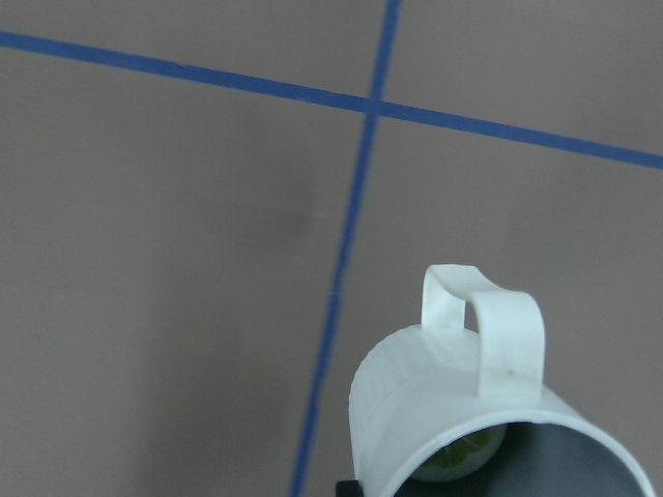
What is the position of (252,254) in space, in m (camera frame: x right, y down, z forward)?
(-0.057, 0.002, 0.343)

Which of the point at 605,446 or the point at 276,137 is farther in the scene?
the point at 276,137

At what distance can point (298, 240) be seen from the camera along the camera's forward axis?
0.346 m

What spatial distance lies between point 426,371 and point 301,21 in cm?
25.9

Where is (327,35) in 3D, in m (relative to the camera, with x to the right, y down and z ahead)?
(-0.003, -0.146, 0.326)

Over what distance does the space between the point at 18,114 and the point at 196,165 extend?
116mm

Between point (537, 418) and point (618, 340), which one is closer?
point (537, 418)

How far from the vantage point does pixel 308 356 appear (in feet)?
1.182

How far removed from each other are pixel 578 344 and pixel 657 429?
0.370 feet

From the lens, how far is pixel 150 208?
330 millimetres

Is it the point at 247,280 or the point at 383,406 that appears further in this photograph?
the point at 247,280

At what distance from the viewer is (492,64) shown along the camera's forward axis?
342mm

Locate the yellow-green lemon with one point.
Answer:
(461, 460)

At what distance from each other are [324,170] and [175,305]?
5.64 inches

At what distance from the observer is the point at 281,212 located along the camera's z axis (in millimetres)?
341

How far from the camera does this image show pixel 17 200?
1.048 ft

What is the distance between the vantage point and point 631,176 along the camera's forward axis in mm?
367

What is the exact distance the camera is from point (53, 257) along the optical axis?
0.328m
